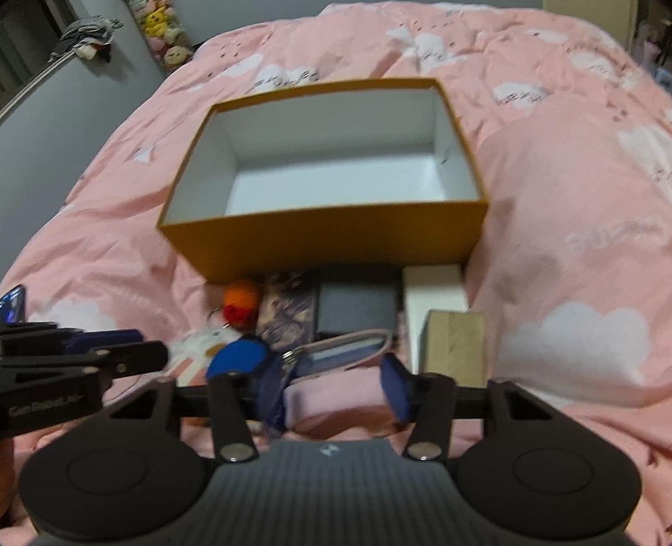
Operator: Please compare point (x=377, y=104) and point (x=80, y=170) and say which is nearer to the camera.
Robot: point (x=377, y=104)
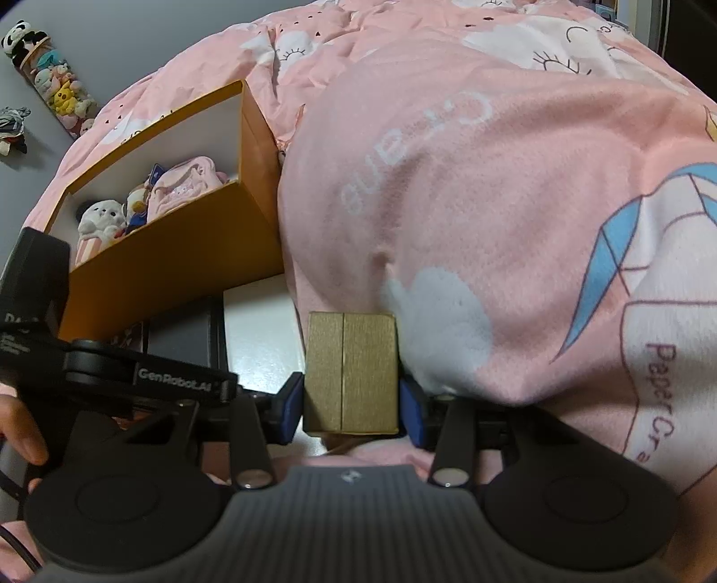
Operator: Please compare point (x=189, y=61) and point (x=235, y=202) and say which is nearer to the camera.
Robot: point (x=235, y=202)
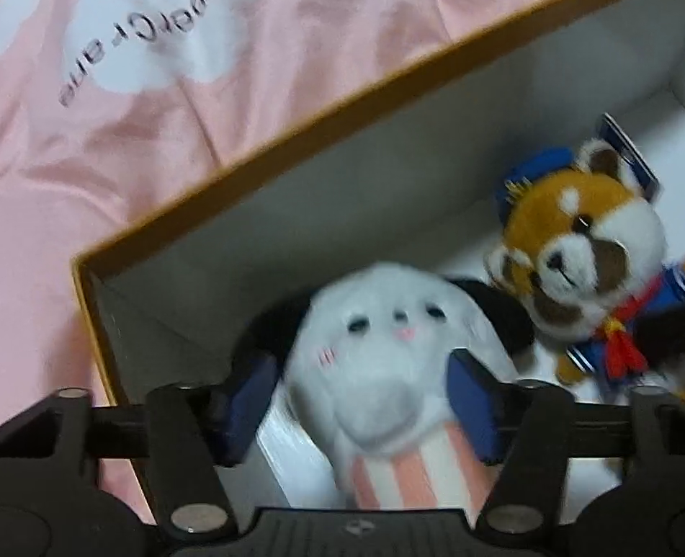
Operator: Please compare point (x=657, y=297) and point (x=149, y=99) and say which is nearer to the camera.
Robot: point (x=657, y=297)
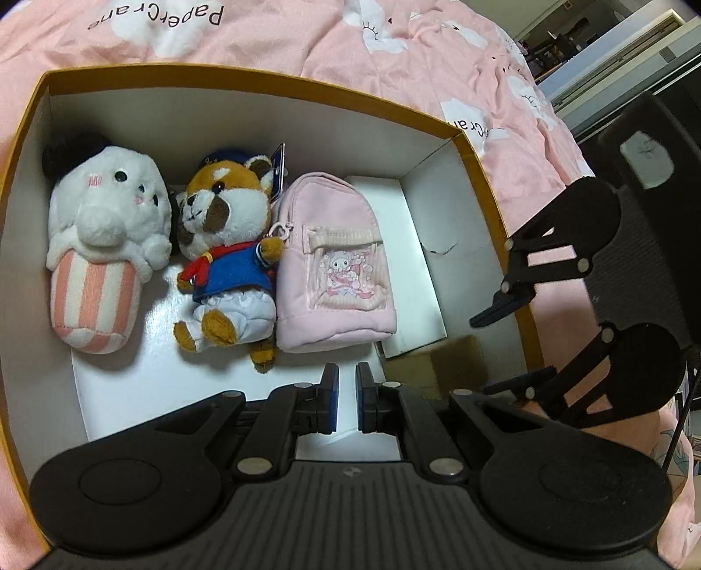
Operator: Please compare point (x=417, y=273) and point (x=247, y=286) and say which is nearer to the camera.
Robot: point (x=247, y=286)
